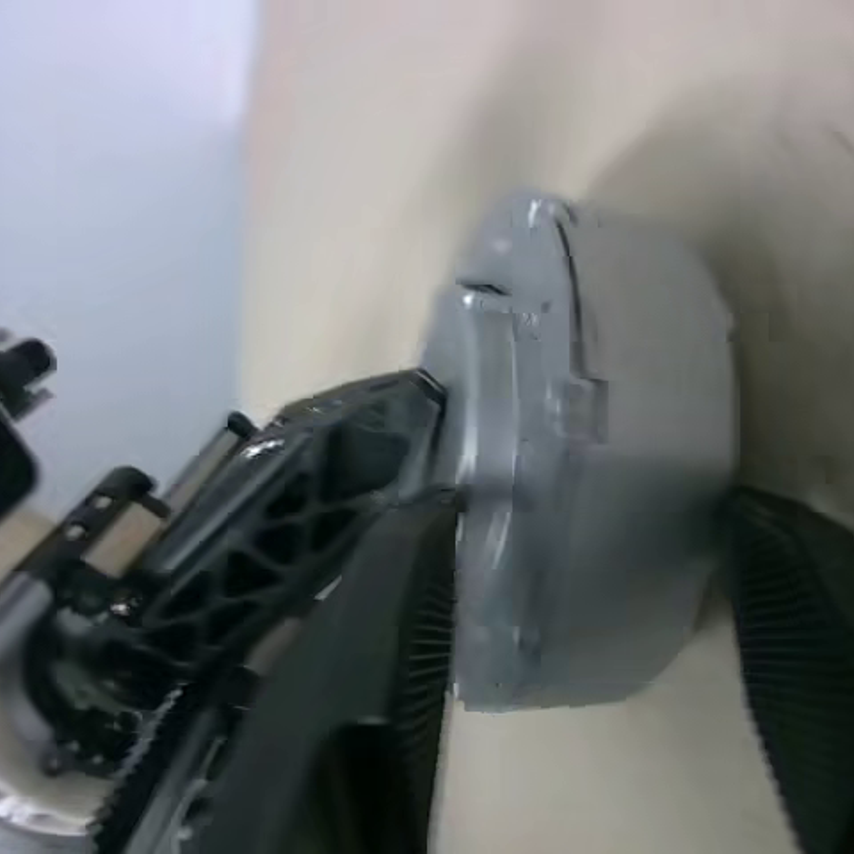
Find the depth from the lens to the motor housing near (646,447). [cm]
Roughly 8.9 cm from the viewpoint.
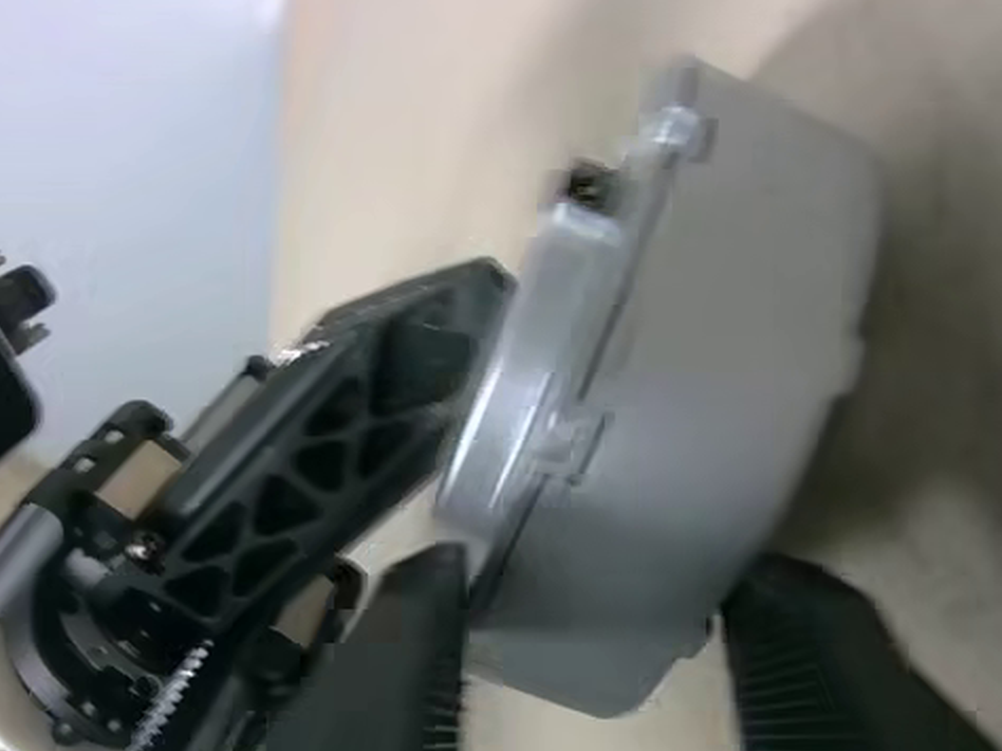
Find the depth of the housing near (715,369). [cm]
Roughly 7.7 cm from the viewpoint.
